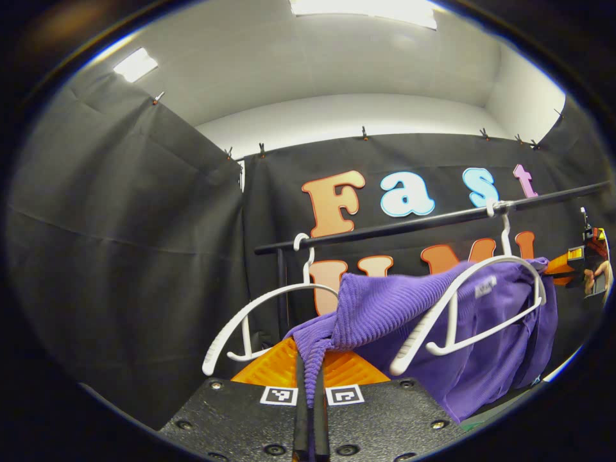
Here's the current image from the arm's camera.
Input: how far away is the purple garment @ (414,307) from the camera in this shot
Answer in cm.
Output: 11.0cm
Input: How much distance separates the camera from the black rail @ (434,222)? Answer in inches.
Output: 9.6in
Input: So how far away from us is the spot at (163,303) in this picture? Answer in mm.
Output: 401mm
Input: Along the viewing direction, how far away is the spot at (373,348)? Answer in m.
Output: 0.127m
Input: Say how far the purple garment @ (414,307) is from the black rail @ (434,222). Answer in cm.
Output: 18.3cm
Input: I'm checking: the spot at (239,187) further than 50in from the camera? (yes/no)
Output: No
